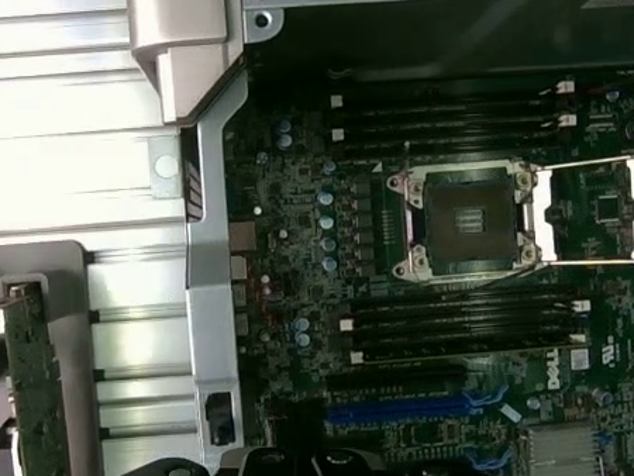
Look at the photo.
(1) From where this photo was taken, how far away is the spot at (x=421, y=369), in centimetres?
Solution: 36.2 cm
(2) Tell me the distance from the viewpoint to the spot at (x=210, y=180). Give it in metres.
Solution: 0.216 m
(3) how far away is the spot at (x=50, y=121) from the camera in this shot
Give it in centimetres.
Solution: 35.2 cm
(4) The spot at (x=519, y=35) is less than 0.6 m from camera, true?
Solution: yes
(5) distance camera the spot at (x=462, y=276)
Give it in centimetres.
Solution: 36.4 cm
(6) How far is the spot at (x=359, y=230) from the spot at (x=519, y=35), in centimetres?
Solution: 13.9 cm
